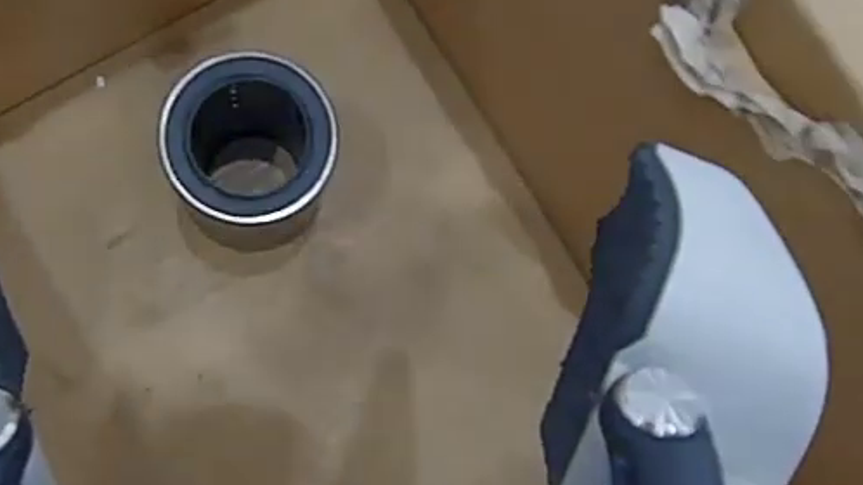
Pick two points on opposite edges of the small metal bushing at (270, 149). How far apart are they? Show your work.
True span ~ 5.0 cm
Endpoints: (160, 149), (337, 149)
Span in pixels = 337 - 160 = 177 px
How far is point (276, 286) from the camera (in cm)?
29.7
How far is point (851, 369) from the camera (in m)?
0.185
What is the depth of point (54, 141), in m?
0.302
